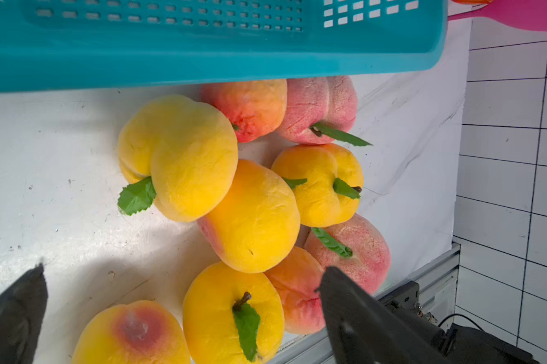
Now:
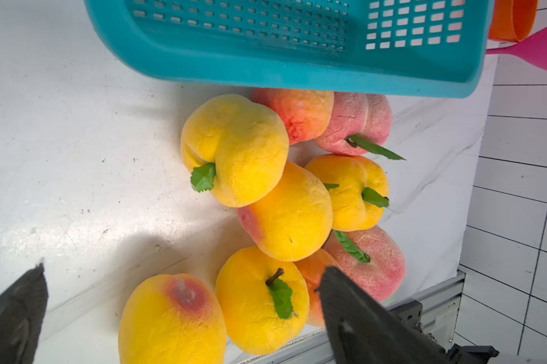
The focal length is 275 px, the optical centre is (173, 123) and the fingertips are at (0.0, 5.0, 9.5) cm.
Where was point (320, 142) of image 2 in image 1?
[284, 134]
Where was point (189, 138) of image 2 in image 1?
[121, 152]
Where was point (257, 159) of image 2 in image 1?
[193, 169]
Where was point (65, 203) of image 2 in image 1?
out of view
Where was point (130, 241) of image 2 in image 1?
[76, 273]
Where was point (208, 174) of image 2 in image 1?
[144, 191]
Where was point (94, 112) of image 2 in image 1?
[11, 134]
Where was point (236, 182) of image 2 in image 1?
[173, 197]
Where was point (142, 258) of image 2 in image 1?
[94, 289]
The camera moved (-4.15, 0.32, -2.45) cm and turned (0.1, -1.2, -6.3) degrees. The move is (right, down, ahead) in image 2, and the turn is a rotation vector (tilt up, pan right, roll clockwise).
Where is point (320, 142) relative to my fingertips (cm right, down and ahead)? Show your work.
Match in image 1: (284, 134)
Lens distortion: small
Corrected for the turn = (284, 134) rotated by (-0.1, 1.2, 6.3) degrees = (289, 147)
Parallax in x = 289 − 320 = -31 px
Pixels from centre = 289 − 173 = 116 px
Depth = (focal length × move right − pixels from centre × move ahead) / parallax = (275 × (-4.15) − 116 × (-2.45)) / (-31) = (-1141.25 − (-284.2)) / (-31) = -857.05 / (-31) = 27.6 cm
Right of the camera ≈ 14.6 cm
Down from the camera ≈ 1.8 cm
Offset = (right, down, depth) − fingertips = (14.6, 1.8, 27.6) − (0.0, 5.0, 9.5) = (14.6, -3.2, 18.1) cm
Between the fingers? no
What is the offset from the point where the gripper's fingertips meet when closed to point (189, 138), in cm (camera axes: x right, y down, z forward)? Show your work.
Match in image 1: (121, 152)
Lens distortion: small
Corrected for the turn = (121, 152) rotated by (-0.1, 1.2, 6.3) degrees = (124, 147)
Parallax in x = 124 − 189 = -65 px
Pixels from centre = 124 − 173 = -49 px
Depth = (focal length × move right − pixels from centre × move ahead) / parallax = (275 × (-4.15) − (-49) × (-2.45)) / (-65) = (-1141.25 − 120.05) / (-65) = -1261.3 / (-65) = 19.4 cm
Right of the camera = (x − centre x) × depth / focal length = (189 − 173) × 19.4 / 275 = 1.1 cm
Down from the camera = (y − centre y) × depth / focal length = (138 − 123) × 19.4 / 275 = 1.1 cm
Offset = (right, down, depth) − fingertips = (1.1, 1.1, 19.4) − (0.0, 5.0, 9.5) = (1.1, -3.9, 9.9) cm
Between the fingers? no
